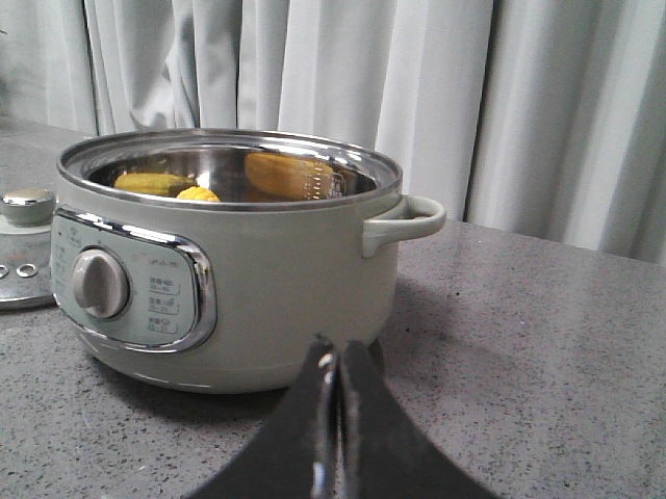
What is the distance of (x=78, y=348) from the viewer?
0.366m

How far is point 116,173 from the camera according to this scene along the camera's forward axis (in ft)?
1.268

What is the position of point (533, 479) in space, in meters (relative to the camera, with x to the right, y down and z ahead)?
(0.108, 0.133, 0.283)

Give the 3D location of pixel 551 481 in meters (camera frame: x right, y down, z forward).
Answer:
(0.118, 0.134, 0.282)

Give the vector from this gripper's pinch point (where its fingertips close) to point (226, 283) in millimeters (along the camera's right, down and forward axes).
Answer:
(-60, -8, 158)

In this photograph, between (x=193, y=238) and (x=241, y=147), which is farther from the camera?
(x=241, y=147)

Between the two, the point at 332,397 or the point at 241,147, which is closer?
the point at 332,397

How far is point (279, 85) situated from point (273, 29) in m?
0.081

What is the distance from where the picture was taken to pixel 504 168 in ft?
2.212

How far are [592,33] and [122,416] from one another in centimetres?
64.5

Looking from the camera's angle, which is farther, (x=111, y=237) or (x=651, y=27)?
(x=651, y=27)

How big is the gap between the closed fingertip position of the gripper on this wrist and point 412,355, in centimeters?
28.2

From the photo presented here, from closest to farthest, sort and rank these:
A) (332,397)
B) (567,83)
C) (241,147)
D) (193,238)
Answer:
(332,397) → (193,238) → (241,147) → (567,83)

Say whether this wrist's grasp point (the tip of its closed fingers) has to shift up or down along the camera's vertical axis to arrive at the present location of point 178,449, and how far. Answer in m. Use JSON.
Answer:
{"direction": "down", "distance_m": 0.085}

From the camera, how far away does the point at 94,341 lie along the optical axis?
0.310 metres

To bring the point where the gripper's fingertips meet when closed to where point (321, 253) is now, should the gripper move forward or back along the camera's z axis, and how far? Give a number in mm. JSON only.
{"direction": "forward", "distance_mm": 172}

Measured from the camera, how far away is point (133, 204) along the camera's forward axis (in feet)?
0.894

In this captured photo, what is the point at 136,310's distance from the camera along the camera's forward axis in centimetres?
28.2

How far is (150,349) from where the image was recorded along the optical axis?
0.287 meters

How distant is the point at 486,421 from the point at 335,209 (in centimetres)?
16.7

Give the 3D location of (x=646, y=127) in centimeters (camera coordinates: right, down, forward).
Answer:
(36.8, -13.2, 61.2)

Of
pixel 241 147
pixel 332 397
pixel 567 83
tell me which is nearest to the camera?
pixel 332 397

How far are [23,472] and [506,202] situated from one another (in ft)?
1.977

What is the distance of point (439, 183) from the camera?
0.714 m

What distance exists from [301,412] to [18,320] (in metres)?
0.394

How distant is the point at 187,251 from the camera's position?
0.268 meters

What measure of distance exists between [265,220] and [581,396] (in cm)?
25.4
